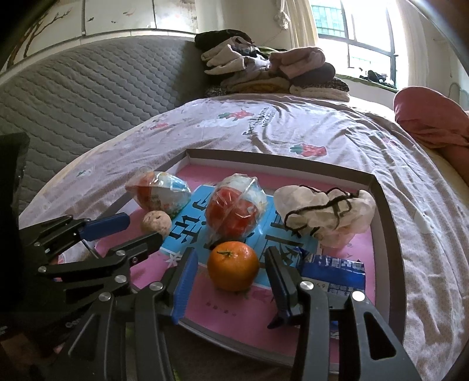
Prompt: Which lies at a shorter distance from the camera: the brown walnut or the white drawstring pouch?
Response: the white drawstring pouch

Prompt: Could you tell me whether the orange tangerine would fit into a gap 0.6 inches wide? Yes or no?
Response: no

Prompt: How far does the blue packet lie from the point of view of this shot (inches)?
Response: about 3.9 inches

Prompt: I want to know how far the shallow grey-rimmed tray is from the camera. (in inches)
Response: about 5.6 inches

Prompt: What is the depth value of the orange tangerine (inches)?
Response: about 4.6 inches

